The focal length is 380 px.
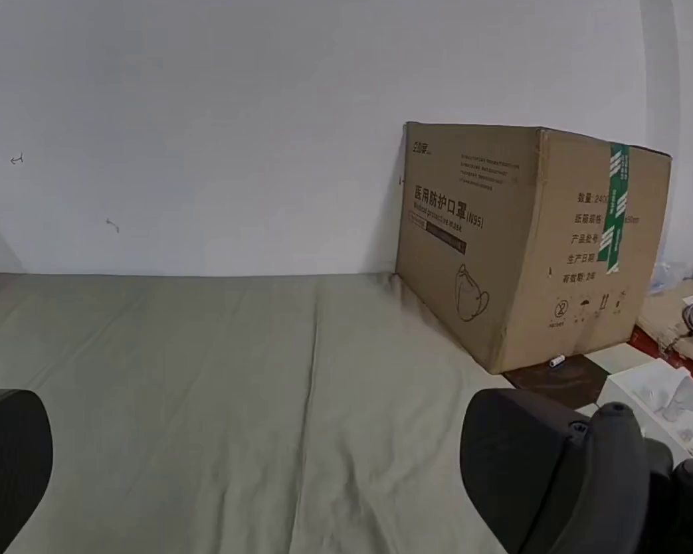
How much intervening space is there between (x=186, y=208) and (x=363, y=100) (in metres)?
0.63

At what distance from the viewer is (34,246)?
0.92 m

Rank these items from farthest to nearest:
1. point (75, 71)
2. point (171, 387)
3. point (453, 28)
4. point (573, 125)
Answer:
point (573, 125) > point (453, 28) > point (75, 71) > point (171, 387)

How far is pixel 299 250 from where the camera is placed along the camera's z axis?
1.18 m

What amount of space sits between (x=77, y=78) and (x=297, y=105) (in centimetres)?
67.6

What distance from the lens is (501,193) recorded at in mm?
733

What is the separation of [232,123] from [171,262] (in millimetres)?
469

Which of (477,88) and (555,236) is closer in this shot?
(555,236)

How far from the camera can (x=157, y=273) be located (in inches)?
42.45

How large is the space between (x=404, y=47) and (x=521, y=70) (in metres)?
0.48

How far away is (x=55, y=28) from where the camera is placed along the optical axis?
69.8cm

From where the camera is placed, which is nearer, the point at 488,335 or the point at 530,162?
the point at 530,162

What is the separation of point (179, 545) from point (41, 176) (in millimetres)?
1092

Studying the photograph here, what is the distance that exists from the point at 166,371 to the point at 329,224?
2.283 feet

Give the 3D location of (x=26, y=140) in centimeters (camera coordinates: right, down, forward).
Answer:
(-95.3, -39.4, 79.7)

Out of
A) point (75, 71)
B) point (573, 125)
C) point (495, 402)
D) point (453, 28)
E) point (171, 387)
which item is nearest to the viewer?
point (495, 402)

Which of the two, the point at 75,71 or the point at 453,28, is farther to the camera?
the point at 453,28

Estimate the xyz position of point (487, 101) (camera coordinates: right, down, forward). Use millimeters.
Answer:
(517, -574, 1178)

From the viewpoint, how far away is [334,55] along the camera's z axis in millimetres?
990

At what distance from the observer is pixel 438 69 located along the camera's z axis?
1.09m

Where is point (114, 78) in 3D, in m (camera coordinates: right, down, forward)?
(-0.644, -0.563, 0.826)

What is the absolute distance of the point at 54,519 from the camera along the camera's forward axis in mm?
315

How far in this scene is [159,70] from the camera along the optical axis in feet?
2.83
